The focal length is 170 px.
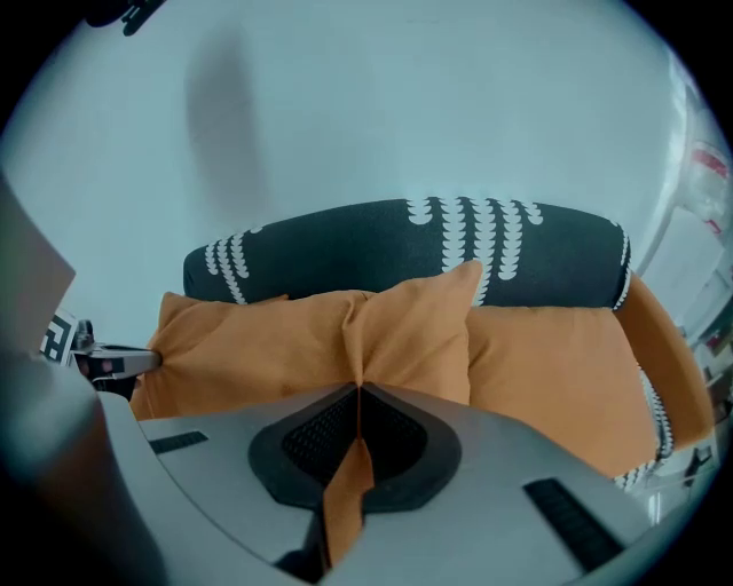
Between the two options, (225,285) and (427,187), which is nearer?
(427,187)

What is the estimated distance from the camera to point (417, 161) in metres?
0.28

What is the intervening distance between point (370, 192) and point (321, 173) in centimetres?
11.1

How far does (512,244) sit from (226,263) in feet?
2.31

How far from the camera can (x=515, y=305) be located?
329mm

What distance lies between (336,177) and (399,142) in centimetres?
14.2

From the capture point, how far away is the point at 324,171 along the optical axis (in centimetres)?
30.4

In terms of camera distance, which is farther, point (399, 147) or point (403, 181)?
point (403, 181)

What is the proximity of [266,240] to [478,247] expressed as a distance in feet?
1.52

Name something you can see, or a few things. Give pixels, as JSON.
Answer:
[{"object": "cushion", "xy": [310, 338]}]

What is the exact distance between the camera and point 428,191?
0.31m

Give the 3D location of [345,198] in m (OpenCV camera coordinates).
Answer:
(-0.040, -0.212, 0.340)

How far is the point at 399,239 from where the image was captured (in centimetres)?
31.9

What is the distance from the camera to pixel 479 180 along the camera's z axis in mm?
275

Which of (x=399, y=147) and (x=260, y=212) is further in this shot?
(x=260, y=212)

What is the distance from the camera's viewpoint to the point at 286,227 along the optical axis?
1.171 ft

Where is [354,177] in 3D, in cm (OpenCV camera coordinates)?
(-1.9, -24.3, 31.1)

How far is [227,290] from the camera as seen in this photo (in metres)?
0.45
